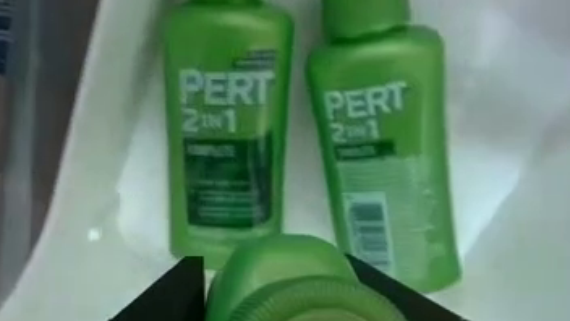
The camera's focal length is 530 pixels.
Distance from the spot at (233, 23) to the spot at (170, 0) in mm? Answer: roughly 21 mm
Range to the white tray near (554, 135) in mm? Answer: roughly 172 mm
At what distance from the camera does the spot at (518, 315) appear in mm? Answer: roughly 158 mm
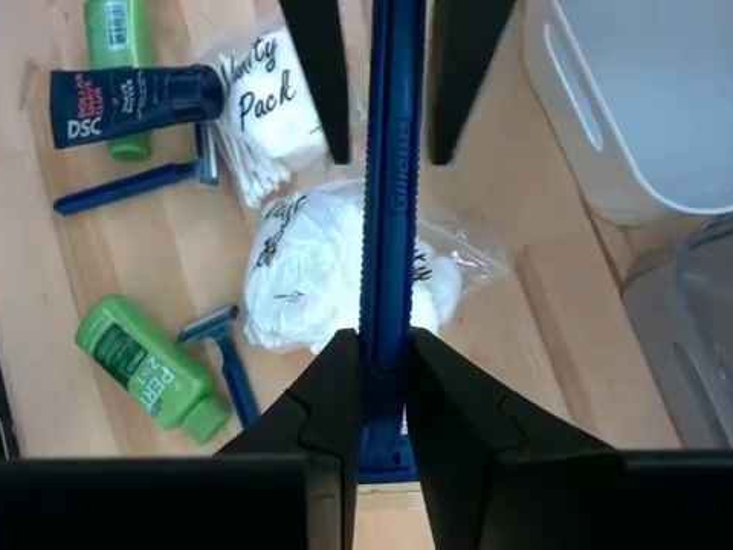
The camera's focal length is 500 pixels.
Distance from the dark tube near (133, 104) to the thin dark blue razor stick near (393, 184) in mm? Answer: roughly 225 mm
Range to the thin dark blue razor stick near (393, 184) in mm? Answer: roughly 99 mm
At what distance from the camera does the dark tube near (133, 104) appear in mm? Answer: roughly 265 mm
